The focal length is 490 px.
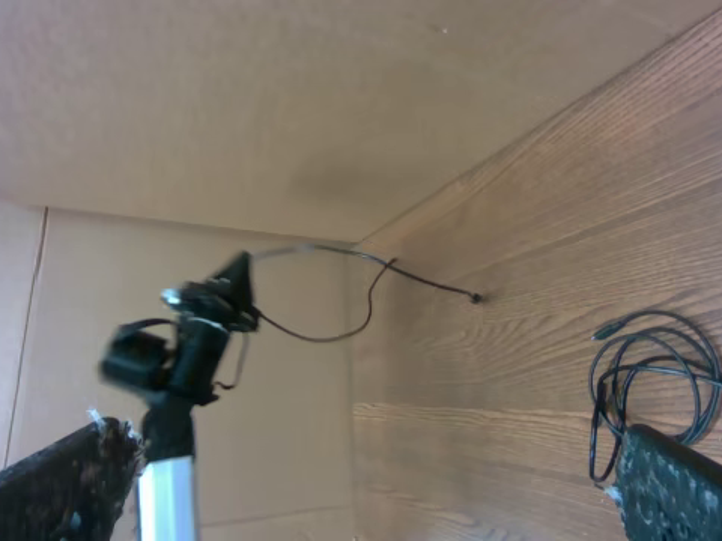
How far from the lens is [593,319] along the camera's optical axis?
552mm

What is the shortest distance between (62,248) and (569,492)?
94.9 cm

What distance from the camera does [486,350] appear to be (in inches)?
28.44

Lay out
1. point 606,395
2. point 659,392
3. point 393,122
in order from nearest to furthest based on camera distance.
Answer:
point 659,392, point 606,395, point 393,122

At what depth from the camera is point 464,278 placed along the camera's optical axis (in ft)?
2.573

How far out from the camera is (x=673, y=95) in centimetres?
47.6

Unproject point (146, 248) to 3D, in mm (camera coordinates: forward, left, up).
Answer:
(1013, 434, 45)

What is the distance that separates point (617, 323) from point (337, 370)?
29.28 inches

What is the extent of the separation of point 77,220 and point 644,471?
3.522 ft

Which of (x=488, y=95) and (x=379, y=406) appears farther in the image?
(x=379, y=406)

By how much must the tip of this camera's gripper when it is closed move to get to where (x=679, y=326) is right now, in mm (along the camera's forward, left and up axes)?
(364, -305, -20)

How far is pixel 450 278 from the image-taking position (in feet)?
2.692

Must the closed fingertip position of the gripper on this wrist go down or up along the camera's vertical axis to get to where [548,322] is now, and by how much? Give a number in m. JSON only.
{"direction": "down", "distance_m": 0.032}

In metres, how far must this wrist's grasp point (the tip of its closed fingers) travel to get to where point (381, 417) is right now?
0.964

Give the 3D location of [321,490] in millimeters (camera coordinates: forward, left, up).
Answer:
(1097, 88, -492)

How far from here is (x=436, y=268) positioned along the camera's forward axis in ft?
2.828

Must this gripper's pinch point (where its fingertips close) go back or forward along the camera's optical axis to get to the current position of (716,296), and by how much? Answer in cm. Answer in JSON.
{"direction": "forward", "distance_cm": 33.4}

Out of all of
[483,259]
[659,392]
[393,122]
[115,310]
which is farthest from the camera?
[115,310]

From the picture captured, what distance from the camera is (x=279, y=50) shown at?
19.55 inches

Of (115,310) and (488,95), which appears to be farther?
(115,310)

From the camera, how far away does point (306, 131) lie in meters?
0.660

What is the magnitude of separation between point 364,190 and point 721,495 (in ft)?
2.673

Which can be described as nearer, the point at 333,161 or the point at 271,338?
the point at 333,161

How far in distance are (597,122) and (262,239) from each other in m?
0.747

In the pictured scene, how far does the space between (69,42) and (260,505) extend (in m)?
0.909

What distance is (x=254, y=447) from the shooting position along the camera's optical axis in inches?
41.40

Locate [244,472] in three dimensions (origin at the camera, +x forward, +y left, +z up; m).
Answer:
(1.034, 0.242, -0.423)
